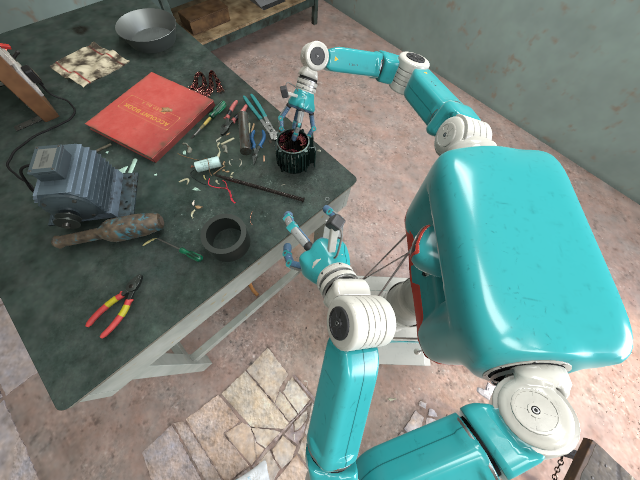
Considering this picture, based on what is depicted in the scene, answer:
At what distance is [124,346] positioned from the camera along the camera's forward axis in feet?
2.02

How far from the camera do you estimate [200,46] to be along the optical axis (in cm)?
107.3

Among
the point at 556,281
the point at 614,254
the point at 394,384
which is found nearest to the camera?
the point at 556,281

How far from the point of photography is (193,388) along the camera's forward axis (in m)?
1.32

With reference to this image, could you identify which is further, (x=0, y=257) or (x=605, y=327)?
(x=0, y=257)

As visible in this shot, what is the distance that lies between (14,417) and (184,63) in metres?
1.76

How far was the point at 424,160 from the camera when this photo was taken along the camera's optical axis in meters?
2.00

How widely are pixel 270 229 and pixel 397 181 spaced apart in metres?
1.40

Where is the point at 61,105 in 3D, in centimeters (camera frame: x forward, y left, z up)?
(90.3, 87.7, 45.6)

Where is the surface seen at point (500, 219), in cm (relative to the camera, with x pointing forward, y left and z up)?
(46.0, -31.1, 3.5)

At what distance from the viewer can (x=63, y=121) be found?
34.17 inches

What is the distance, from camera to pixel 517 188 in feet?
1.59

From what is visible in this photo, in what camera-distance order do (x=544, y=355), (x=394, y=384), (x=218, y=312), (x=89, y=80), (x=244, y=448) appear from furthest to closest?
1. (x=218, y=312)
2. (x=394, y=384)
3. (x=244, y=448)
4. (x=89, y=80)
5. (x=544, y=355)

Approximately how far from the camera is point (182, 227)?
0.74 metres

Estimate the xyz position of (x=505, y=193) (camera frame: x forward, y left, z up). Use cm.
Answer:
(48.1, -33.5, 8.4)

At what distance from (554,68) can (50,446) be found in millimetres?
3583

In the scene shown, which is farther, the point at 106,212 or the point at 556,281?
the point at 106,212

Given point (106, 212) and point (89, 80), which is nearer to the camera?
point (106, 212)

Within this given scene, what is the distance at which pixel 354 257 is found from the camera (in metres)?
1.65

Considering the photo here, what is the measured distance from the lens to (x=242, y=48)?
2424 mm

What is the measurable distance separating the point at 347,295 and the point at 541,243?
0.35m

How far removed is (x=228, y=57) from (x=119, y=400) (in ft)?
8.62

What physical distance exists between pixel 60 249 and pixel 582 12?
279.3cm
